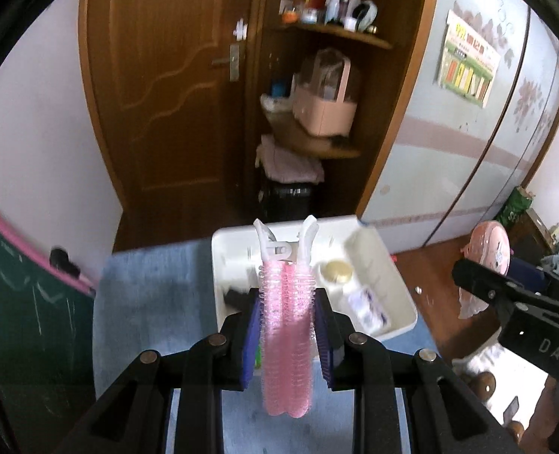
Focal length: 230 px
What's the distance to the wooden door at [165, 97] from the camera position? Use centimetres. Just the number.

91.1

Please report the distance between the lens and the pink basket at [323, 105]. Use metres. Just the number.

0.701

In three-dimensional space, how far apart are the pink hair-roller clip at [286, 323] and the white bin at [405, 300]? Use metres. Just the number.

0.332

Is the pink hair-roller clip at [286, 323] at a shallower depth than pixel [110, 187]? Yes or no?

Yes.

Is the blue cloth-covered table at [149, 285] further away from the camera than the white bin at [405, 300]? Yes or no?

Yes.

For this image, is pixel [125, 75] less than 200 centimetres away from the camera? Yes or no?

Yes.

